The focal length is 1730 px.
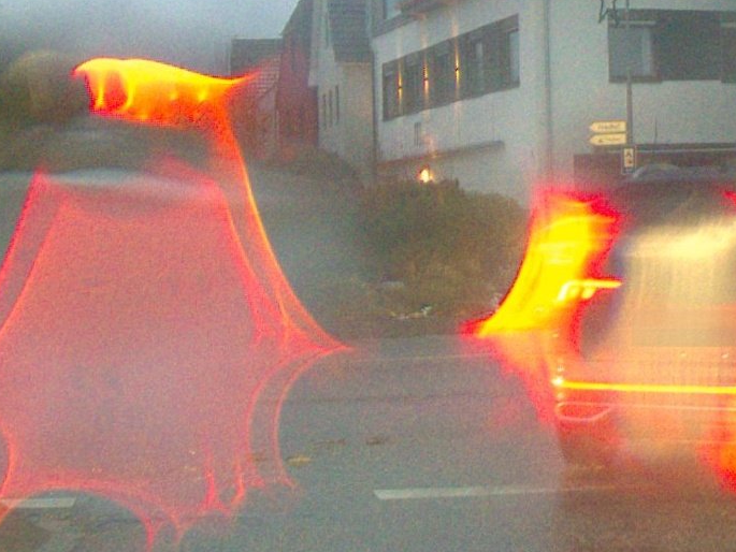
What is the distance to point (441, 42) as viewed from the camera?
1945 inches

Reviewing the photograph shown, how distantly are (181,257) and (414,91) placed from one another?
31.3m

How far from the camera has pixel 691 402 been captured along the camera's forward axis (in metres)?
8.43

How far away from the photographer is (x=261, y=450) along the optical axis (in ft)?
33.8

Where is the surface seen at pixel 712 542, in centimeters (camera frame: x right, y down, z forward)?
(157, 116, 786)

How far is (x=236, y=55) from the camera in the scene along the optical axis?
68.3 m

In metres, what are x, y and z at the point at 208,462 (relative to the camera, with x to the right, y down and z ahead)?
(-0.89, 1.00, 9.94)

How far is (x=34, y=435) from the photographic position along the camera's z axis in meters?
11.2

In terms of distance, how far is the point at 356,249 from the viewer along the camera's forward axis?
1942 cm

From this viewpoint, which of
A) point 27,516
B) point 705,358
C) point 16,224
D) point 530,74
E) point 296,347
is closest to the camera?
point 27,516

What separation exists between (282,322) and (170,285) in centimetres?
344

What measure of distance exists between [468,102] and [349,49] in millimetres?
14565

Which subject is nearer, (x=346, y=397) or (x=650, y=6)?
(x=346, y=397)

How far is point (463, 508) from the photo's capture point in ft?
28.0

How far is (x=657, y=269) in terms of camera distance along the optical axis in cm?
856

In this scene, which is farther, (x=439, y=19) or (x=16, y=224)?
(x=439, y=19)

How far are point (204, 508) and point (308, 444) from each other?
2036 mm

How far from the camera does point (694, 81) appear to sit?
42835mm

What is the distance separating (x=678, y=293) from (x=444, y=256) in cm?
1066

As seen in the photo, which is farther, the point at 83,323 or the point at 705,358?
the point at 83,323

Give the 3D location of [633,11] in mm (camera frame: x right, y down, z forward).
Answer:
(6566, -6237, 42416)

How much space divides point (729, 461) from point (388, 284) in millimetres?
10801

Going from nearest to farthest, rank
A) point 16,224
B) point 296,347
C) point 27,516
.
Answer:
1. point 27,516
2. point 296,347
3. point 16,224
